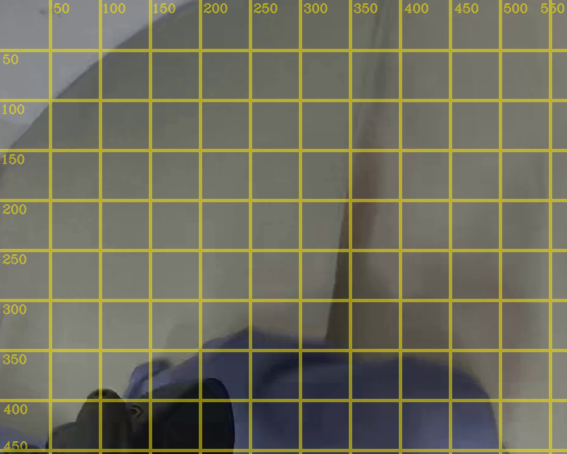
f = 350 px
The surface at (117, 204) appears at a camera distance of 29.5 cm.
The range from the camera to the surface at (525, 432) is 9.2 cm.
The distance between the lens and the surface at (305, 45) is 26.6 cm.
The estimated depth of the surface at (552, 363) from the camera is 9.7 cm.
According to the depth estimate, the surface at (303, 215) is 18.6 cm from the camera.
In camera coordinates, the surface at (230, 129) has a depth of 25.4 cm.
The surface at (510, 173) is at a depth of 13.8 cm.
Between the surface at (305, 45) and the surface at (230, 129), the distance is 9.4 cm.
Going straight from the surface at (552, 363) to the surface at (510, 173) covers 9.0 cm.
